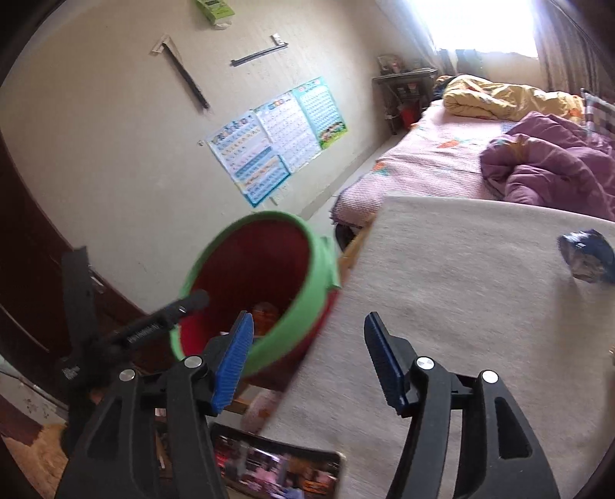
Identify whichever of the spot at pixel <348, 71> and the spot at pixel <275, 121> lies farther from the camera.

It's the spot at pixel <348, 71>.

Let me know the depth of the spot at pixel <399, 302>. In millimetres, please.

Roughly 230 mm.

Looking at this photo, what's the depth of the spot at pixel <288, 403> in millimetres?

About 205 mm from the camera.

How much distance lies between the spot at pixel <275, 121> and the spot at pixel <348, 71>, point to point in millimetres?

About 1088 mm.

Which is nearer to the camera, would you say: the spot at pixel <448, 144> or the spot at pixel <201, 160>?

Going with the spot at pixel <448, 144>.

So how far away from us is the spot at pixel <443, 320> in this picture in millimetres?

Around 194 mm.

distance from the spot at pixel <288, 403> to the spot at pixel <448, 144> in millimetres?

It's about 1304 mm.

